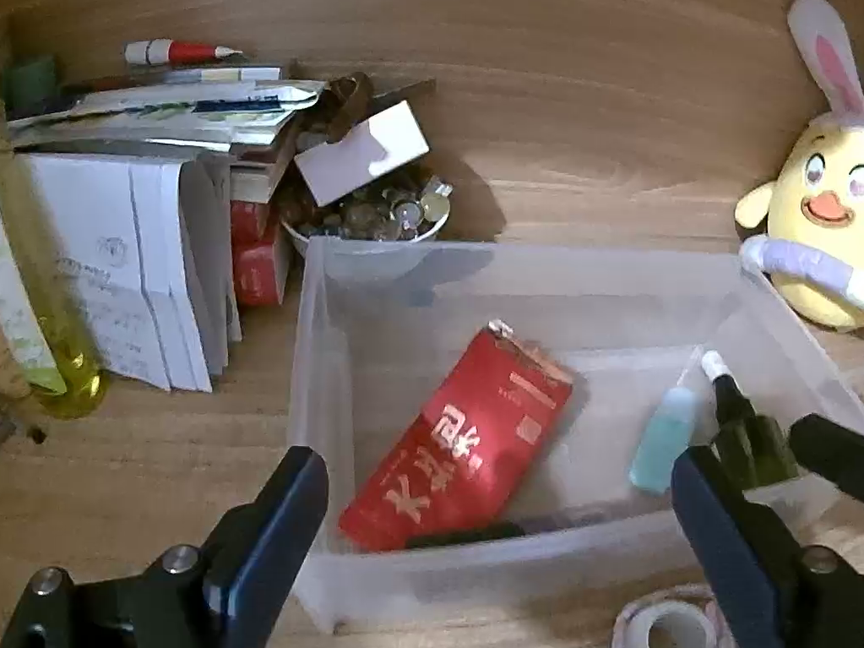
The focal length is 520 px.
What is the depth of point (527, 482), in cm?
24.4
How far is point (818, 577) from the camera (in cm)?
6.3
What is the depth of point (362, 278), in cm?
25.2
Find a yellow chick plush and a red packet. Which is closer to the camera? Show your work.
Yellow chick plush: at (850, 206), depth ≈ 32.1 cm
Red packet: at (460, 458), depth ≈ 22.4 cm
Depths: 22.4 < 32.1
Closer: red packet
